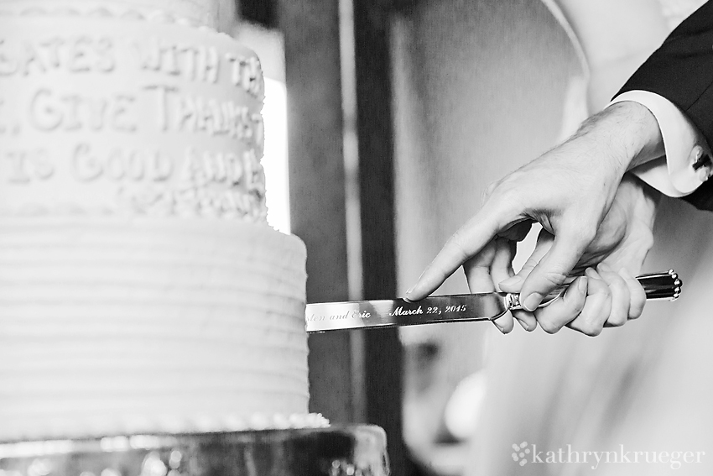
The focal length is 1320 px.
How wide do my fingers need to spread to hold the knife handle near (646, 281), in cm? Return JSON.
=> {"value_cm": 2.2}
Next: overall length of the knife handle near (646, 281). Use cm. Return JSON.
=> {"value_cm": 15.1}
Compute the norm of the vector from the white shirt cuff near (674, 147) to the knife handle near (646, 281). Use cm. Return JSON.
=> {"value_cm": 12.4}
